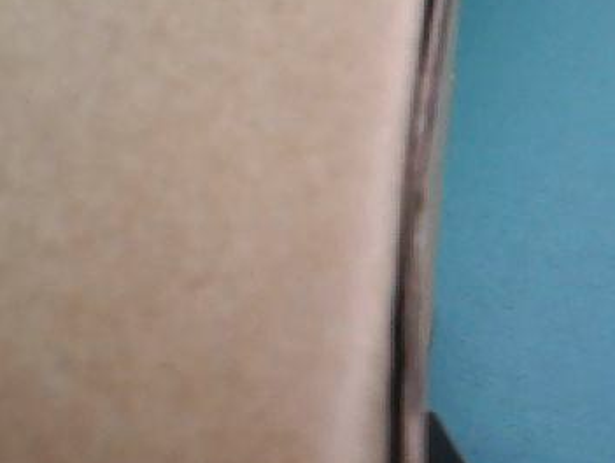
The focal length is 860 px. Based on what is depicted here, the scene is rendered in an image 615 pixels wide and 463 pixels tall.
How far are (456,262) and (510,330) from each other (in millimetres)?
26

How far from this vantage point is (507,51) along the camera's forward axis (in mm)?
278

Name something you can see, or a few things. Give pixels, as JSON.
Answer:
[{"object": "brown board", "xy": [102, 288]}]

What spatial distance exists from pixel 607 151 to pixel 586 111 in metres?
0.01

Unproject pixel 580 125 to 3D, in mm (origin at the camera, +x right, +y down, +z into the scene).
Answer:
(86, -33, 267)

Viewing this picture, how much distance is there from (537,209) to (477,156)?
0.03m

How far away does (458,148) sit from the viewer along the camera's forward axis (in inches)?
10.67

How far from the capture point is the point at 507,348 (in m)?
0.25

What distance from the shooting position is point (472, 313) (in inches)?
10.04

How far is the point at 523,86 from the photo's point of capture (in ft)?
0.90

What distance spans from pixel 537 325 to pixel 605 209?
42 millimetres

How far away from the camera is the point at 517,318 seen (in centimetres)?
25.3

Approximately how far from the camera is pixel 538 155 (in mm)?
267

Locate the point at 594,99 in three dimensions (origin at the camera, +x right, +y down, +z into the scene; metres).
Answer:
(0.090, -0.042, 0.269)

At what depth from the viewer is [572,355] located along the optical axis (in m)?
0.25
